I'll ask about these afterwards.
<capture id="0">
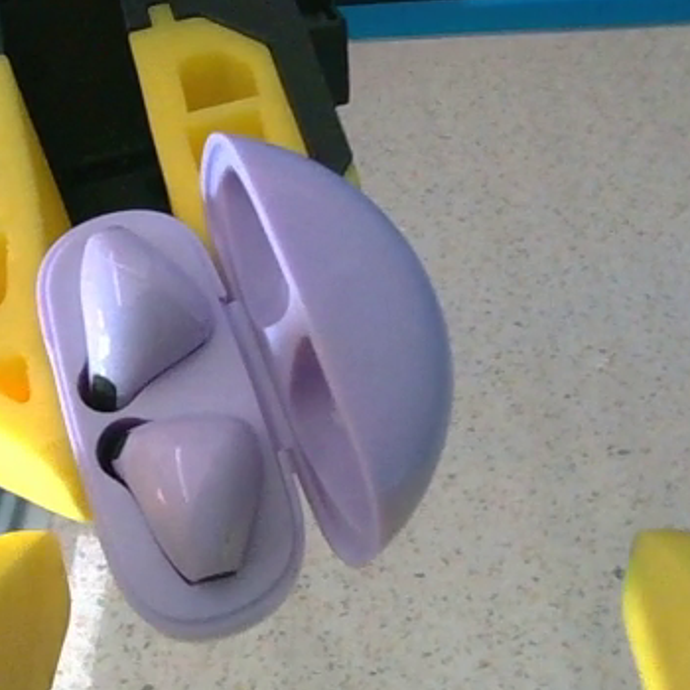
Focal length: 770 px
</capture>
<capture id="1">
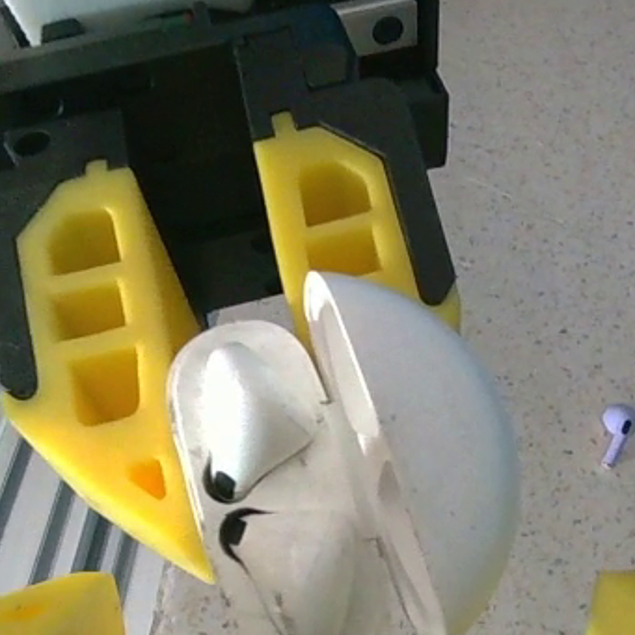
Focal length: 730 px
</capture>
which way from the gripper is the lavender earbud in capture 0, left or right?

Left

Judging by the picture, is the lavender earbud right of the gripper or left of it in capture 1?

Right

